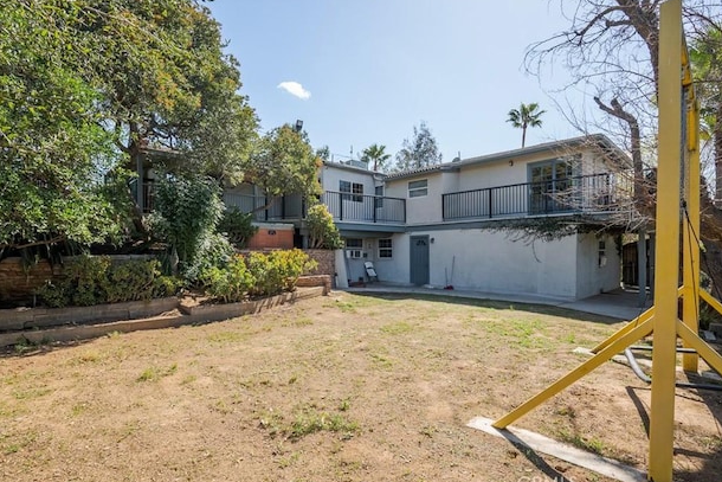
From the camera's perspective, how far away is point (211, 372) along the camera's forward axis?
4.78 meters

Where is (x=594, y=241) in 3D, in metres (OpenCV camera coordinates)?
(8.21, 0.00, 13.12)

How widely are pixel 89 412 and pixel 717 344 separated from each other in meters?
9.62

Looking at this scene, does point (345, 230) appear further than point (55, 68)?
Yes

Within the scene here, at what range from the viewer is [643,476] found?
2.58 metres

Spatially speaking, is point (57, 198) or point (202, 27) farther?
point (202, 27)

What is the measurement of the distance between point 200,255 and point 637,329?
28.0 feet

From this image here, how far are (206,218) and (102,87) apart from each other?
3.28 metres

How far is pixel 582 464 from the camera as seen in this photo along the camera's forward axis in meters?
2.74

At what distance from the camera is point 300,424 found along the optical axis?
334 cm

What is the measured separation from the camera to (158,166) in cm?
974

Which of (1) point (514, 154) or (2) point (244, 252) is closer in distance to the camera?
(2) point (244, 252)

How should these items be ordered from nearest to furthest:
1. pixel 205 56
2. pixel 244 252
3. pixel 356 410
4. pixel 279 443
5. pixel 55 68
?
pixel 279 443 < pixel 356 410 < pixel 55 68 < pixel 205 56 < pixel 244 252

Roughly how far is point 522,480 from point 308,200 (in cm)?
1202

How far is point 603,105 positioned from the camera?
630cm

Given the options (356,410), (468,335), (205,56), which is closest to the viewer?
(356,410)

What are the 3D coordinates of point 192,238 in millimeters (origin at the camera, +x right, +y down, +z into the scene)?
(-3931, -54, 8585)

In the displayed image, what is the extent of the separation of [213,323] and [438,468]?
236 inches

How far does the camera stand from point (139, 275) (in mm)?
7345

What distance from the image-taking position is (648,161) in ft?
20.6

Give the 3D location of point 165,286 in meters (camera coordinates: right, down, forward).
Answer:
(-4.15, 0.95, 7.80)

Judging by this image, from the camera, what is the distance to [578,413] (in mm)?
3578

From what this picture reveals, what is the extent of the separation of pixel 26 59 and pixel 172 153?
5869 millimetres
